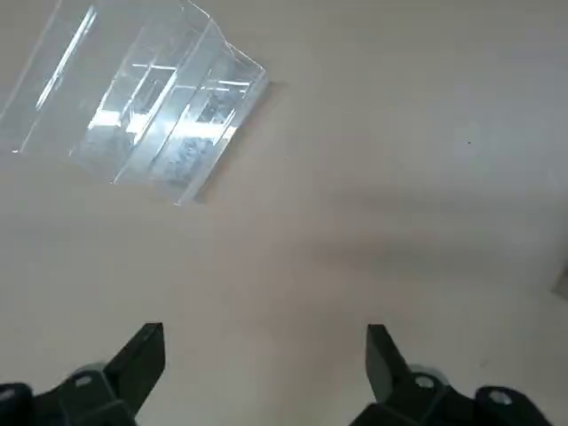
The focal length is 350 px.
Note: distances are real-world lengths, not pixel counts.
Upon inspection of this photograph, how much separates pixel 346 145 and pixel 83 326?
22.23 inches

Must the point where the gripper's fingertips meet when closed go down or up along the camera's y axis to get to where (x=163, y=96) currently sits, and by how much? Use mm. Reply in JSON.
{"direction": "up", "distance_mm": 201}

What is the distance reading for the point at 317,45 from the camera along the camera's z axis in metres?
0.537

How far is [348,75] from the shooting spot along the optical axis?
1.784 ft

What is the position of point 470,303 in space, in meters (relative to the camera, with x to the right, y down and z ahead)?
(0.327, 0.150, 0.604)

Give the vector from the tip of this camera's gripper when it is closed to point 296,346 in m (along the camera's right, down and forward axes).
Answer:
(0.029, 0.182, 0.464)

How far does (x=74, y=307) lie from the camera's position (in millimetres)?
613

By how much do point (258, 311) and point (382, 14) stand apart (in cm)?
52.5

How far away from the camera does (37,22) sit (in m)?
0.539

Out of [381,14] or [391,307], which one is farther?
[391,307]

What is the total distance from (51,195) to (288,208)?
40.4 centimetres

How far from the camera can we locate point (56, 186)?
57.9 centimetres

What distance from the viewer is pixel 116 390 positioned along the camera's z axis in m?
0.108

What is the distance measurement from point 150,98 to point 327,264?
1.226 feet

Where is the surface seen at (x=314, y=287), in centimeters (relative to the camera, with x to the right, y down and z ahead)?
(5.1, 12.1, 60.2)

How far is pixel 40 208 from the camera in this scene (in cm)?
58.5

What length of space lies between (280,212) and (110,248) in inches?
11.93

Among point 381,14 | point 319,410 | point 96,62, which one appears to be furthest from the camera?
point 319,410

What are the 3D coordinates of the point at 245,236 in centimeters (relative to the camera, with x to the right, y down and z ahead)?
(-6.8, 3.2, 58.8)

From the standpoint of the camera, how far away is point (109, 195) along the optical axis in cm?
58.0

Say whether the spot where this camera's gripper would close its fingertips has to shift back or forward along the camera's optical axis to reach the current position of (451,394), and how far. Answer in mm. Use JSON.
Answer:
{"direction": "back", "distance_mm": 61}

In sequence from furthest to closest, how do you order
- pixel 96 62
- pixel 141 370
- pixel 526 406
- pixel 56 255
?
1. pixel 56 255
2. pixel 96 62
3. pixel 141 370
4. pixel 526 406

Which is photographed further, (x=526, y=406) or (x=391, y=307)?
(x=391, y=307)

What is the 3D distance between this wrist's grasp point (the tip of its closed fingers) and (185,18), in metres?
0.432

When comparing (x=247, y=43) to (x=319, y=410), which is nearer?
(x=247, y=43)

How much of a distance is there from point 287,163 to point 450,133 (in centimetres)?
27.0

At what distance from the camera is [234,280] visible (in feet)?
1.973
